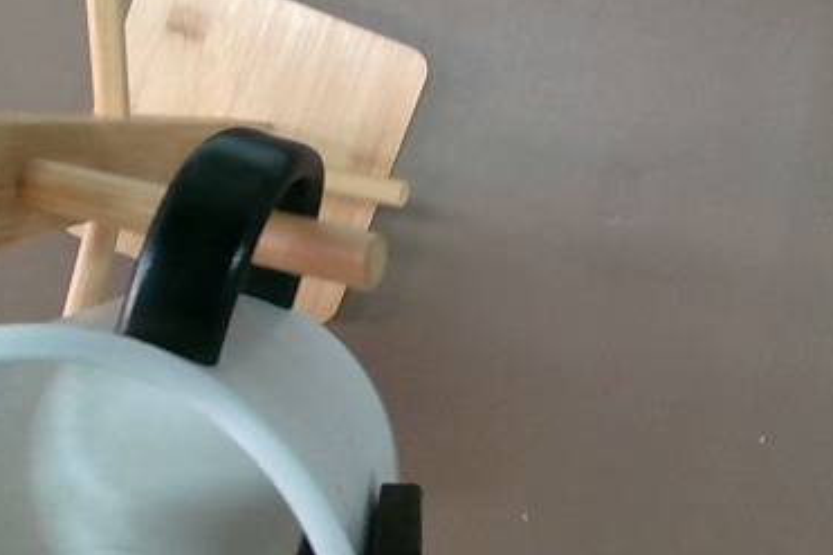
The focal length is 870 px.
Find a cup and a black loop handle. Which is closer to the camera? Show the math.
Cup: pixel (5, 479), depth: about 17.2 cm
Black loop handle: pixel (241, 176), depth: about 13.9 cm
Depths: 13.9 < 17.2
Answer: black loop handle
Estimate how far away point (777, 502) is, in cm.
49.8
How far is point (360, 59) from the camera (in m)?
0.466
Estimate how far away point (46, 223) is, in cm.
18.2
